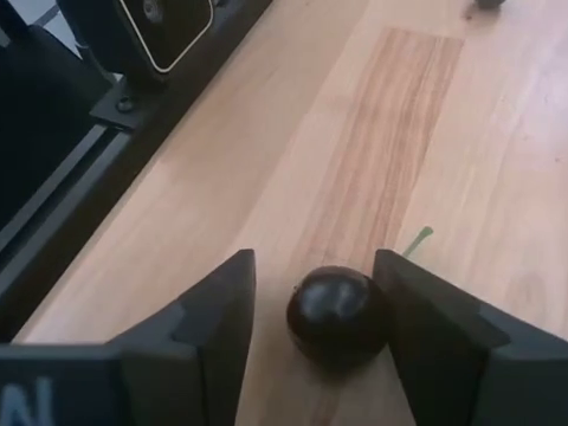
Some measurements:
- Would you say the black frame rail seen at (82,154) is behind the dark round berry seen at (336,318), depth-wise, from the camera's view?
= Yep.
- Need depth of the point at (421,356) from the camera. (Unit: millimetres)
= 79
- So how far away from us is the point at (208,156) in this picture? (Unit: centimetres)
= 13.5
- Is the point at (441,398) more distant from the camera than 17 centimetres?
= Nope.
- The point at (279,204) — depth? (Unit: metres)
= 0.123
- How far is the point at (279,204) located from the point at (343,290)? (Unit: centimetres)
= 4.1
